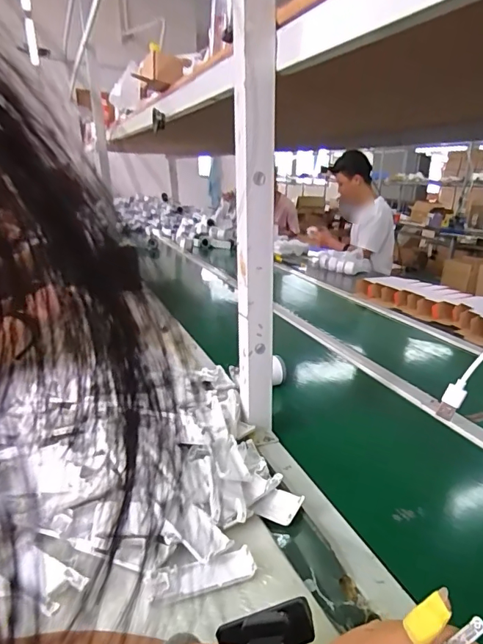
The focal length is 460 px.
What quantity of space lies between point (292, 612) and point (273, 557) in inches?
5.61

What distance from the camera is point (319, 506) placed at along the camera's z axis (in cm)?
53.9

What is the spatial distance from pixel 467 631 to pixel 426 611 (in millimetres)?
32

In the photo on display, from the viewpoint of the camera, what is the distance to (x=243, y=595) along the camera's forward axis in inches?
16.42

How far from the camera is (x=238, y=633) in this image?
0.310 meters

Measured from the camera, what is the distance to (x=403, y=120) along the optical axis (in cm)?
116.7

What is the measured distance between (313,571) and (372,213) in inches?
102.41

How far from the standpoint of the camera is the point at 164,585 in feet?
1.415

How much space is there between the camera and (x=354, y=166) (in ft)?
8.686

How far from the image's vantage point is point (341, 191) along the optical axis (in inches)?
106.23

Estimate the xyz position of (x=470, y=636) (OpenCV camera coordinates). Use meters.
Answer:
(0.145, 0.199, 0.244)

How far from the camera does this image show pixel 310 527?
49.2 cm

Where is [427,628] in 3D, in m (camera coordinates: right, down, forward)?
(0.113, 0.187, 0.240)

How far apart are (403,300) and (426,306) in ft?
0.402

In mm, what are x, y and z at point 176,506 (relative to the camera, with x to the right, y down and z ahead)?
(-66, 205, 499)

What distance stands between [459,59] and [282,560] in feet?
2.807

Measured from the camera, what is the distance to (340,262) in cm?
211.9
